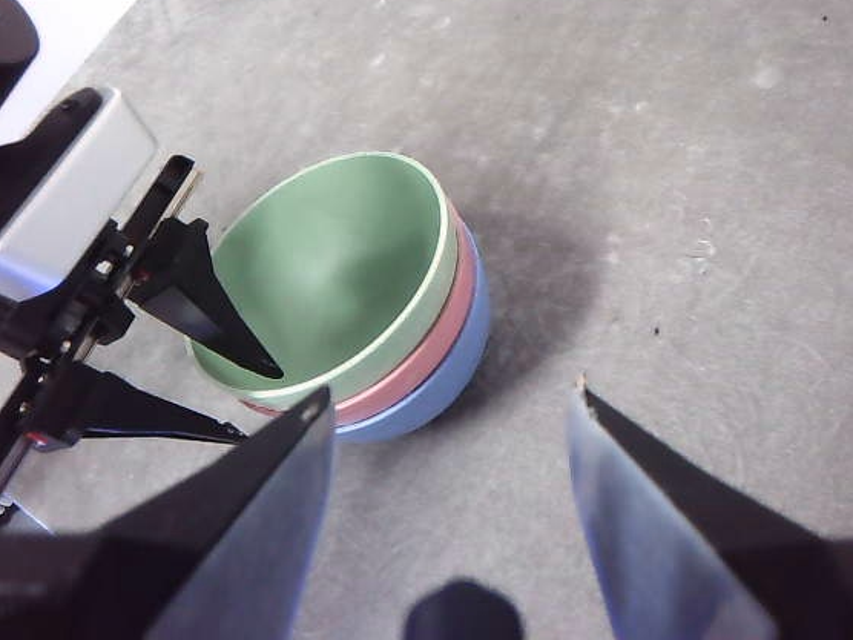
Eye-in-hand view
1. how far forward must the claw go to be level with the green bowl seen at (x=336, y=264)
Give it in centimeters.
About 28.1 cm.
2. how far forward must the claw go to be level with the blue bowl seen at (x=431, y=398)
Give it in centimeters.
About 18.1 cm.
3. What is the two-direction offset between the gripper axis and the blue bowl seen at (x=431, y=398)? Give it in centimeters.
To center the blue bowl seen at (x=431, y=398) on the tool axis, the gripper moves 1.0 cm left and 11.1 cm down.
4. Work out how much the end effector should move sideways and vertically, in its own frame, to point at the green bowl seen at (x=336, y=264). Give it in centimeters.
Move the gripper 7.0 cm left and 7.8 cm down.
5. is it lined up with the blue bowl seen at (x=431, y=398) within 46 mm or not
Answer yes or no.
No
